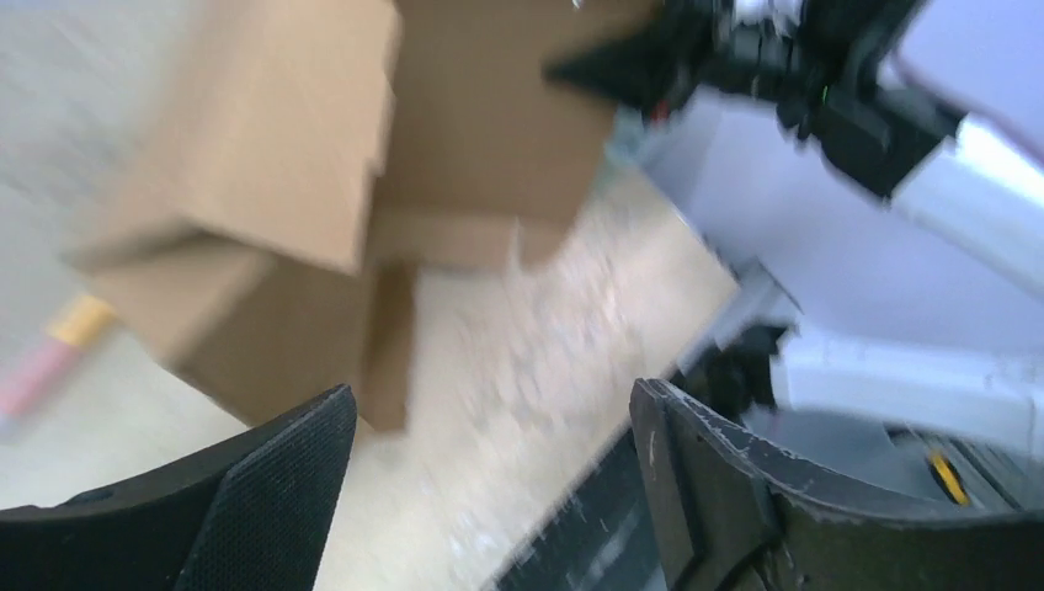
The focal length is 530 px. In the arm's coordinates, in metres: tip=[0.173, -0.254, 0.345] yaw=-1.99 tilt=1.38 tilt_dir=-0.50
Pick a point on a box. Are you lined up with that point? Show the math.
Box: pixel (251, 251)
Spot straight below the gripper: (344, 527)
Offset right in the image ≈ -0.080 m
Offset up in the image ≈ 0.063 m
Image right, in the arm's axes = (cos(yaw), sin(yaw)) = (cos(-1.99), sin(-1.99)) = (-0.407, -0.913)
Image up, in the arm's axes = (-sin(yaw), cos(yaw)) = (0.913, -0.407)
Move = offset right · image right + offset up · image up = -0.080 · (-0.407, -0.913) + 0.063 · (0.913, -0.407) = (0.090, 0.047) m
Target = tip + move = (0.173, -0.254) + (0.090, 0.047) = (0.263, -0.207) m
Distance to move = √(0.090² + 0.047²) = 0.102 m
Lined up (within 0.02 m)? 0.102 ≥ 0.02, so no
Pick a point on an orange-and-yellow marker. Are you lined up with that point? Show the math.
Orange-and-yellow marker: pixel (78, 326)
Spot straight below the gripper: (344, 527)
Offset right in the image ≈ -0.215 m
Offset up in the image ≈ 0.124 m
Image right, in the arm's axes = (cos(yaw), sin(yaw)) = (cos(-1.99), sin(-1.99)) = (-0.407, -0.913)
Image up, in the arm's axes = (-sin(yaw), cos(yaw)) = (0.913, -0.407)
Move = offset right · image right + offset up · image up = -0.215 · (-0.407, -0.913) + 0.124 · (0.913, -0.407) = (0.201, 0.146) m
Target = tip + move = (0.173, -0.254) + (0.201, 0.146) = (0.374, -0.108) m
Distance to move = √(0.201² + 0.146²) = 0.248 m
Lined up (within 0.02 m)? 0.248 ≥ 0.02, so no
